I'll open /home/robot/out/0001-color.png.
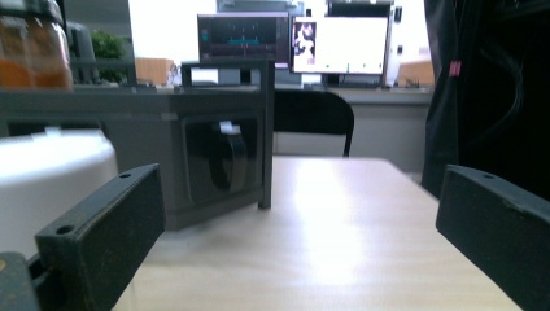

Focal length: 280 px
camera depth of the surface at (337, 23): 1.73 m
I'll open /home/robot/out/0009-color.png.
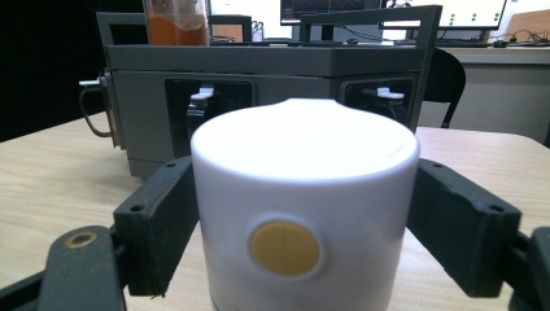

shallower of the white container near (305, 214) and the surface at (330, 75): the white container near (305, 214)
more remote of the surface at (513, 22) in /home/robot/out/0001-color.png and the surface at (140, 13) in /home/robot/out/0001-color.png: the surface at (140, 13) in /home/robot/out/0001-color.png
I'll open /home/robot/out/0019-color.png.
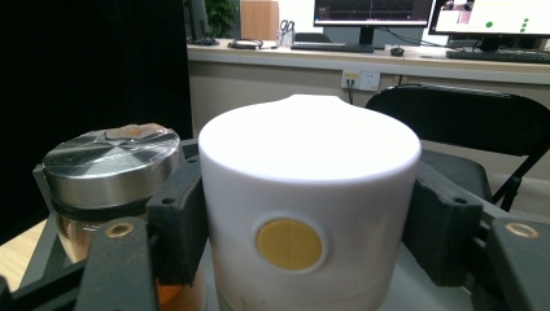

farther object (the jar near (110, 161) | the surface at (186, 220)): the jar near (110, 161)
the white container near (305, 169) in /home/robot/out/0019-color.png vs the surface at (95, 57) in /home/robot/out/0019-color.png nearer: the white container near (305, 169) in /home/robot/out/0019-color.png
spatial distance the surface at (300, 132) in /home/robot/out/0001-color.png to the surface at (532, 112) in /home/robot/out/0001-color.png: 0.88 m
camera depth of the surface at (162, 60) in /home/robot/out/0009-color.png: 0.24 m
